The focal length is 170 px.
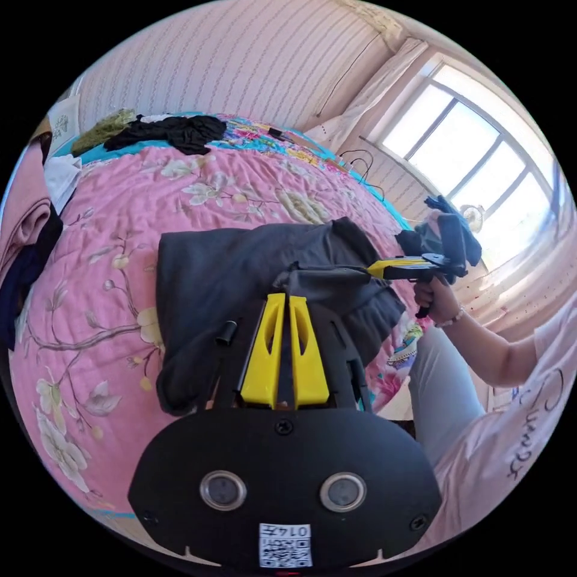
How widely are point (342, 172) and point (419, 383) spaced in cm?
117.6

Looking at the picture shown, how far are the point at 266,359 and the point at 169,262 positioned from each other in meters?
0.19

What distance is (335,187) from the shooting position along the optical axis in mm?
602

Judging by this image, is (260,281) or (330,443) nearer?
(330,443)

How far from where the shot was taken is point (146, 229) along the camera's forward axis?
19.7cm

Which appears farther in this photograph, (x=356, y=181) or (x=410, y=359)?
(x=356, y=181)

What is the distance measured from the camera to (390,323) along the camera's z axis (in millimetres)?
329

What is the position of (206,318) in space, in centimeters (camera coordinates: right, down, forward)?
(-9.8, 2.7, 18.1)

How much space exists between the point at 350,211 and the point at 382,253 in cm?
20.4

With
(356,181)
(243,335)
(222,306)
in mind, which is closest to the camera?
(243,335)

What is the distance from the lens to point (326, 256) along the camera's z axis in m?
0.34

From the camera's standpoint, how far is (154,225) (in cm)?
20.8

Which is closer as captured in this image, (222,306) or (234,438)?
(234,438)

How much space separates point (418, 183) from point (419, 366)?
1.66 metres

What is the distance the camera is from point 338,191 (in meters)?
0.59

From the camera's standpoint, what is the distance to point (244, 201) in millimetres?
340

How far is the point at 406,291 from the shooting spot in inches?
17.27

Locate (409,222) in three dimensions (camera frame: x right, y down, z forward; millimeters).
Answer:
(1148, -696, 1316)

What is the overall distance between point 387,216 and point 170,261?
0.99m

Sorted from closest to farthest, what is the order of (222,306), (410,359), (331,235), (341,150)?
(222,306) → (410,359) → (331,235) → (341,150)

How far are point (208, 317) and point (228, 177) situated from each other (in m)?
0.37

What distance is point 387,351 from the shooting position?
0.31 metres

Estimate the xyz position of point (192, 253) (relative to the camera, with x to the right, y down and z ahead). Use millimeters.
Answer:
(-132, -55, 200)
